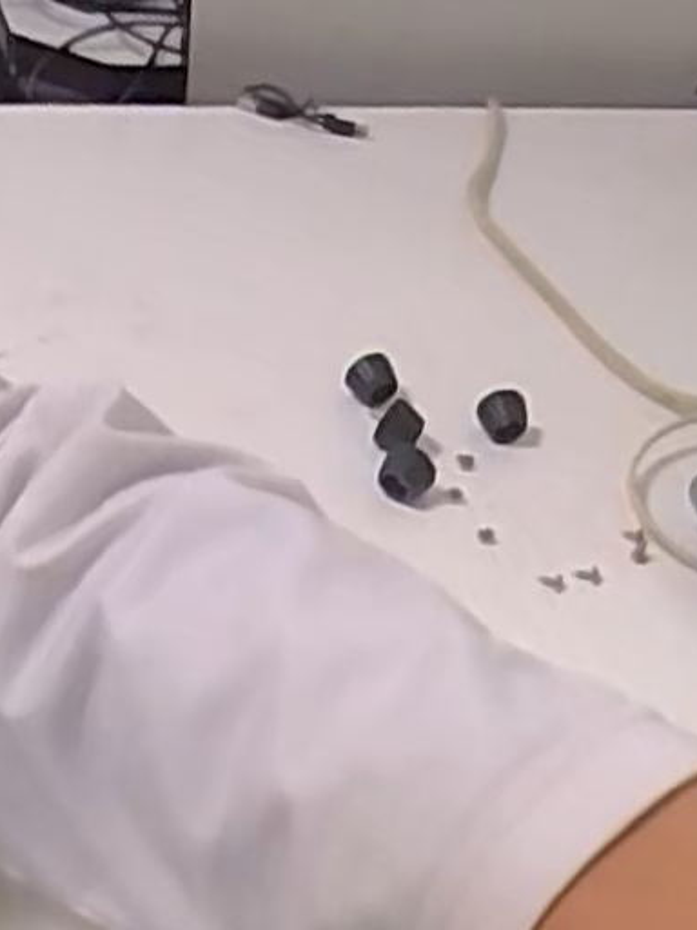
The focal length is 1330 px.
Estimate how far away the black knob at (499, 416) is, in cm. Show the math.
Edges: (503, 387), (503, 445)
Physical size: about 2.3 cm
Size in the image = 445 - 387 = 58 px
Depth = focal length * physical size / size in the image = 1330 * 2.3 / 58 = 52.7 cm
